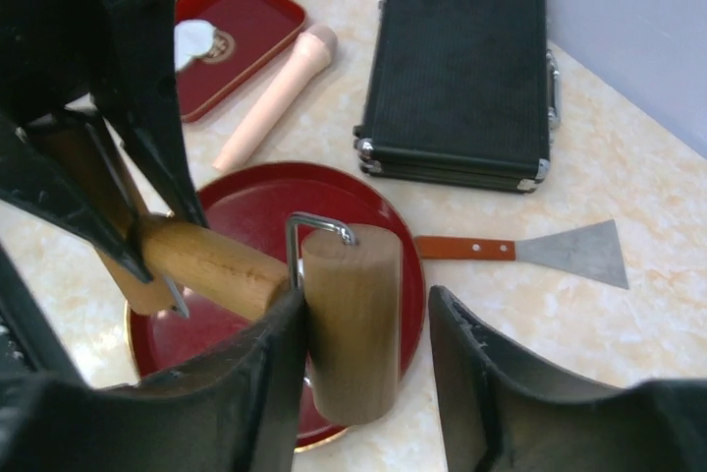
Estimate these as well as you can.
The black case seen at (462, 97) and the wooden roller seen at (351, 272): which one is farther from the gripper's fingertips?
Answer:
black case
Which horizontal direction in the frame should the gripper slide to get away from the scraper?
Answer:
left
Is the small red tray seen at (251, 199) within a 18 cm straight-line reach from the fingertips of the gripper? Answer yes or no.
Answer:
no
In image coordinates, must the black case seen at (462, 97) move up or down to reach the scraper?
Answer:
down
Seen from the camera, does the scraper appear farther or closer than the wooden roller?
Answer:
farther
